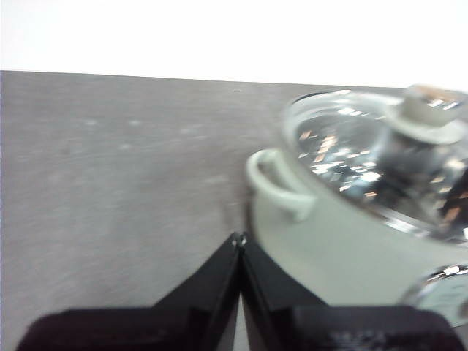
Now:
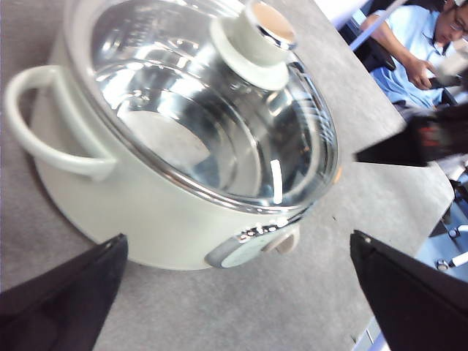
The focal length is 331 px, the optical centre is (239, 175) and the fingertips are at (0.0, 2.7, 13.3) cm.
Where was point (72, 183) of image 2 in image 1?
[280, 227]
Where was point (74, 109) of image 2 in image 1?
[289, 170]
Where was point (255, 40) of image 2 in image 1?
[423, 108]
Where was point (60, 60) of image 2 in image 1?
[277, 145]
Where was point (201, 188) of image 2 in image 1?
[393, 219]
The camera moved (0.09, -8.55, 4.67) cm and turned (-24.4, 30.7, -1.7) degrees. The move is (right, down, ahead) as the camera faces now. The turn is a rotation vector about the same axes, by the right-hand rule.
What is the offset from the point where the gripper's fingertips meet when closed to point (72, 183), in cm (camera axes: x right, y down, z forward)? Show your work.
Same point in image 1: (280, 227)
Lens distortion: small
With the camera's turn undone = (280, 227) rotated by (24.4, -30.7, 1.7) degrees = (90, 76)
Disparity in y = 76 − 183 = -107 px
Pixels from centre = 76 − 175 = -99 px
Depth = (focal length × move down − pixels from centre × move ahead) ÷ disparity = (331 × (-8.55) − (-99) × 4.67) ÷ (-107) = (-2830.05 − (-462.33)) ÷ (-107) = -2367.72 ÷ (-107) = 22.1 cm
Right of the camera = (x − centre x) × depth ÷ focal length = (72 − 239) × 22.1 ÷ 331 = -11.2 cm
Down from the camera = (y − centre y) × depth ÷ focal length = (183 − 175) × 22.1 ÷ 331 = 0.5 cm
Offset = (right, down, depth) − fingertips = (-11.2, 0.5, 22.1) − (0.0, 2.7, 13.3) = (-11.2, -2.2, 8.8) cm
Between the fingers? no
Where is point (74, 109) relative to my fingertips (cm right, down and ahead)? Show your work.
Same point in image 1: (289, 170)
Lens distortion: small
With the camera's turn undone = (289, 170) rotated by (24.4, -30.7, 1.7) degrees = (99, 8)
Disparity in y = 8 − 109 = -101 px
Pixels from centre = 8 − 175 = -167 px
Depth = (focal length × move down − pixels from centre × move ahead) ÷ disparity = (331 × (-8.55) − (-167) × 4.67) ÷ (-101) = (-2830.05 − (-779.89)) ÷ (-101) = -2050.16 ÷ (-101) = 20.3 cm
Right of the camera = (x − centre x) × depth ÷ focal length = (74 − 239) × 20.3 ÷ 331 = -10.1 cm
Down from the camera = (y − centre y) × depth ÷ focal length = (109 − 175) × 20.3 ÷ 331 = -4.0 cm
Offset = (right, down, depth) − fingertips = (-10.1, -4.0, 20.3) − (0.0, 2.7, 13.3) = (-10.1, -6.7, 7.0) cm
Between the fingers? no
